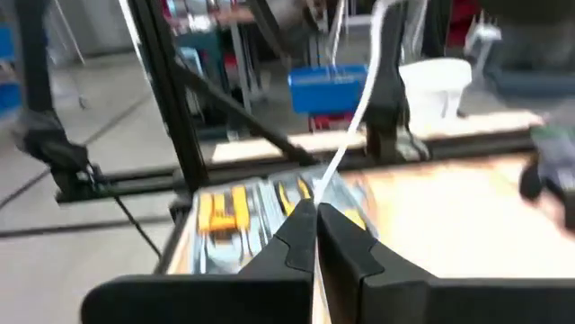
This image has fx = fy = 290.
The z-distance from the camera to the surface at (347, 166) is 54.5 centimeters.
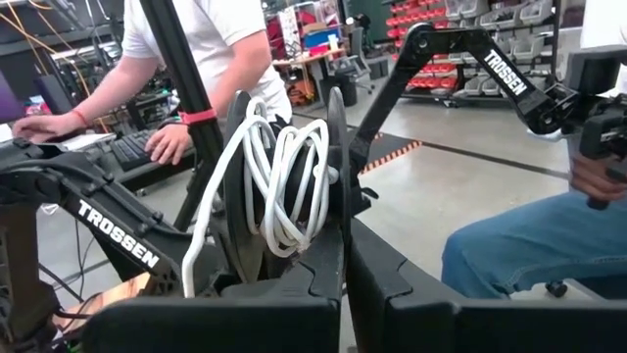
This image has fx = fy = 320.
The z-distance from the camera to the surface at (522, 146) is 226.8 centimeters.
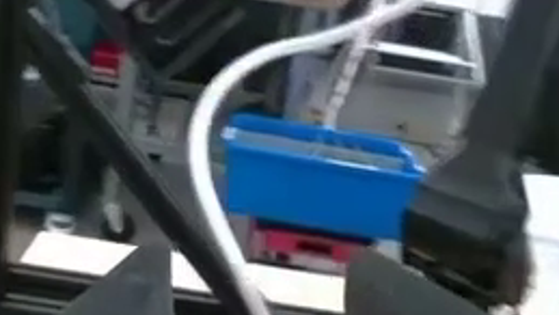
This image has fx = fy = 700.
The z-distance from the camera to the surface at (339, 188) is 191.5 centimeters.
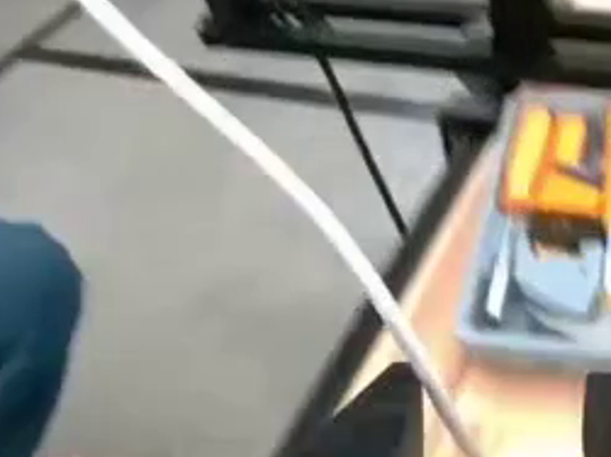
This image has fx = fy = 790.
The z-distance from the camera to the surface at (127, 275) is 164.3 centimeters.
